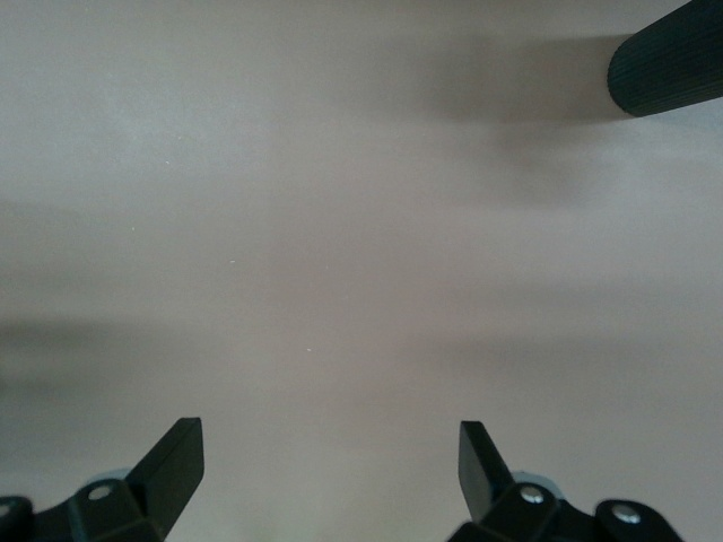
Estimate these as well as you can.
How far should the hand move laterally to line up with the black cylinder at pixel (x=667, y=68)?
Right: 29.1 centimetres
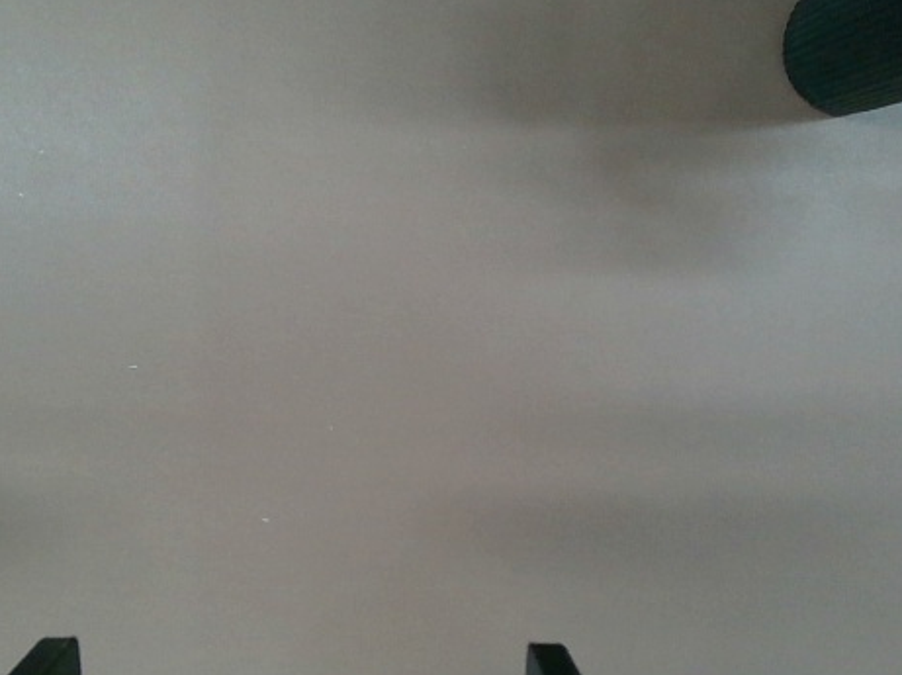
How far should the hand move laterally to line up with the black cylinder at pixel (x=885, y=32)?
Right: 29.2 centimetres
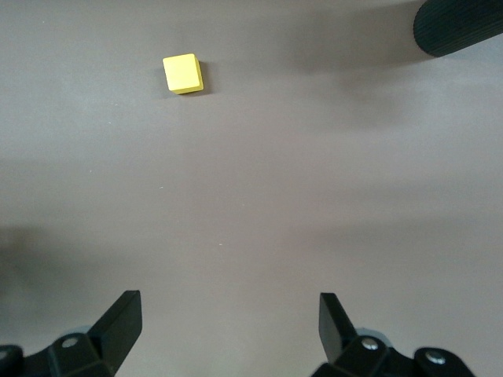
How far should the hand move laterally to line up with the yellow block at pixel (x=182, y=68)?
Left: 9.4 centimetres
